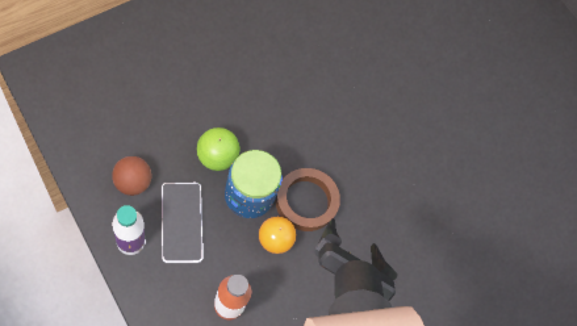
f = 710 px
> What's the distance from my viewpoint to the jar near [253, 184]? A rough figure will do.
112 centimetres.
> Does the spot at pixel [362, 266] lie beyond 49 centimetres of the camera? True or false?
True.
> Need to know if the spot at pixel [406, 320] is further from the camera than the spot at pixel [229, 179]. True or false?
False.
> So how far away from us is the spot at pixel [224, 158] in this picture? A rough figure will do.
119 centimetres.
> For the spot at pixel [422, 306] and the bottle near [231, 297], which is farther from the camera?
The spot at pixel [422, 306].
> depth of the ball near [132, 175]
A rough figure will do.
114 centimetres.
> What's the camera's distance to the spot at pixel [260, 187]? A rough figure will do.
112 centimetres.
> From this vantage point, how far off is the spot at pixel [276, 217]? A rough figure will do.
118 centimetres.
